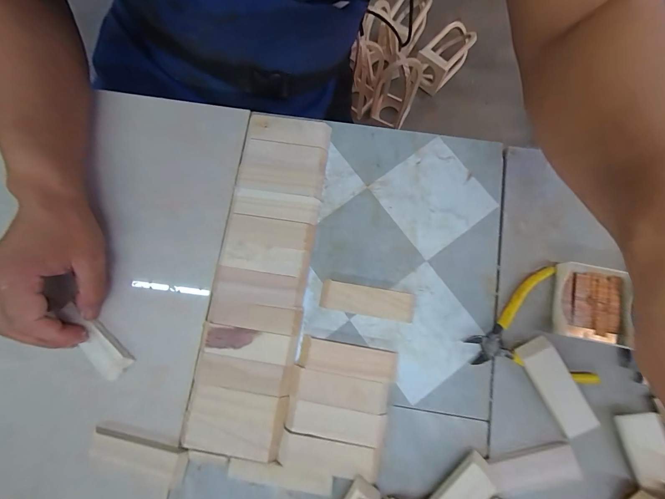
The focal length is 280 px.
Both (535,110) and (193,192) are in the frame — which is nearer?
(535,110)

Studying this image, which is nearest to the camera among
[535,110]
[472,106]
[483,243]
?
[535,110]

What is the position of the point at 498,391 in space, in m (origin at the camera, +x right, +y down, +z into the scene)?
(0.166, 0.142, 0.281)

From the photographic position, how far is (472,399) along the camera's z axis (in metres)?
0.283

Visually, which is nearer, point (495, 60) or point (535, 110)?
point (535, 110)

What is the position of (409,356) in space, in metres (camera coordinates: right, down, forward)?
(0.080, 0.111, 0.290)

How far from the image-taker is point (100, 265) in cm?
28.1

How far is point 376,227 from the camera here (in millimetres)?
311

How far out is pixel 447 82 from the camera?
1.069 m

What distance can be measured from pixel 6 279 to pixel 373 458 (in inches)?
14.22

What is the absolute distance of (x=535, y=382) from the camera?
0.269 metres

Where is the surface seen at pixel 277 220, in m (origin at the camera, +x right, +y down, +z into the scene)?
(-0.060, -0.032, 0.307)

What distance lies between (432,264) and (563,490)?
0.784ft

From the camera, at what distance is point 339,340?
11.60 inches

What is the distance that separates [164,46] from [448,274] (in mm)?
454

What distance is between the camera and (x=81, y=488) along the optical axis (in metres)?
0.280

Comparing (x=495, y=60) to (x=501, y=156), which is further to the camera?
(x=495, y=60)

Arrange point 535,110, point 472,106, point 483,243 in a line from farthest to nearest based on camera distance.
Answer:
point 472,106, point 483,243, point 535,110

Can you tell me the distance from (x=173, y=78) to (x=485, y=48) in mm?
1317

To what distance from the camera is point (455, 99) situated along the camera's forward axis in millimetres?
1105

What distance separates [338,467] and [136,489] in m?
0.204

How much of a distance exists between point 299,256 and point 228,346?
0.116 metres

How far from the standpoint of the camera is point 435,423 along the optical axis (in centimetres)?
27.9
